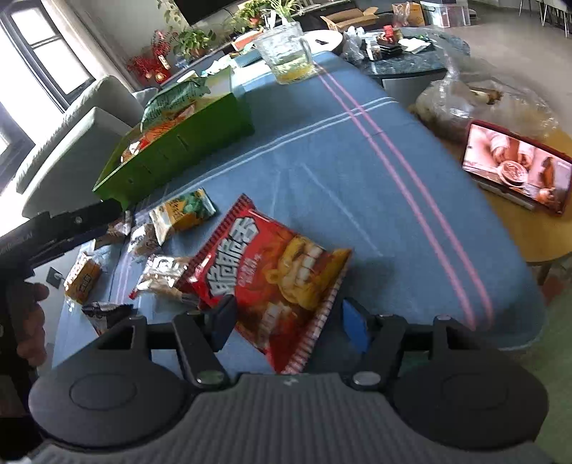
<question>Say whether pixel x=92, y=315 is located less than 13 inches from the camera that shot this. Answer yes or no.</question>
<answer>yes</answer>
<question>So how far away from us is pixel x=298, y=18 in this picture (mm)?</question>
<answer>1774 millimetres</answer>
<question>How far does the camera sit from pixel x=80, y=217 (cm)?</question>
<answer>13.8 centimetres</answer>
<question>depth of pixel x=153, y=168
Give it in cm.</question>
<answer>34.5 centimetres</answer>
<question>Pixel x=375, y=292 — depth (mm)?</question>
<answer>158 millimetres</answer>
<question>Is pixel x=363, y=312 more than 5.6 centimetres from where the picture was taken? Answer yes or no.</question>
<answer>yes</answer>
